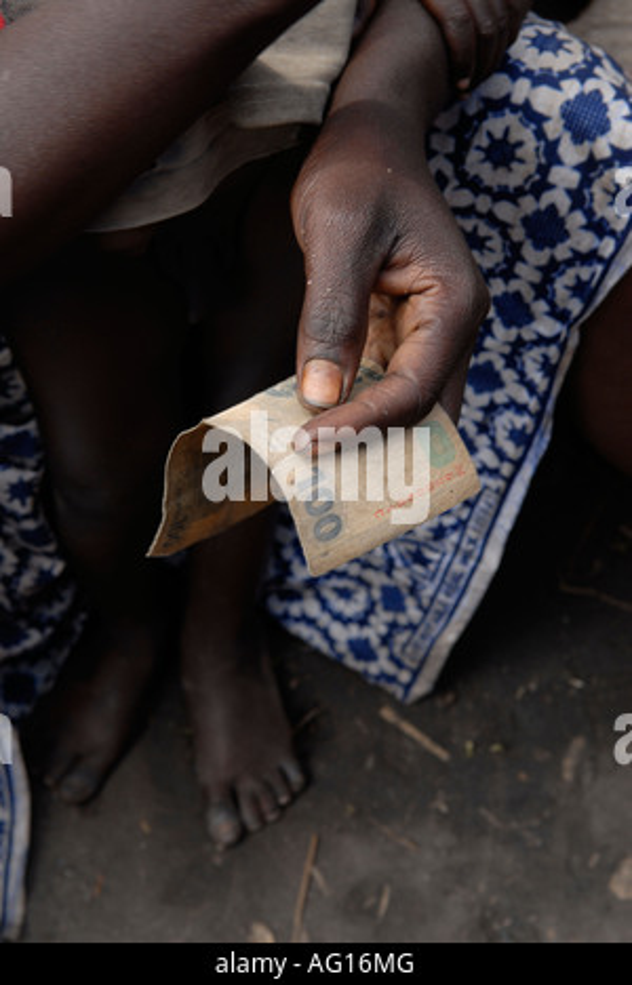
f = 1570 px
[INFO] relative depth the spot at (70, 760) wrt the spot at (445, 255): 23.5 cm.
[INFO] distance camera to the banknote at (319, 485): 54.5 cm.
[INFO] camera range to the spot at (74, 165): 57.2 cm.
[INFO] the spot at (66, 57) distance to camera: 56.5 cm.
[INFO] true distance the spot at (74, 165) to the banknote at (319, 485): 15.0 cm.
[INFO] 3D distance between the spot at (66, 57) and the spot at (70, 760): 39.0 cm.
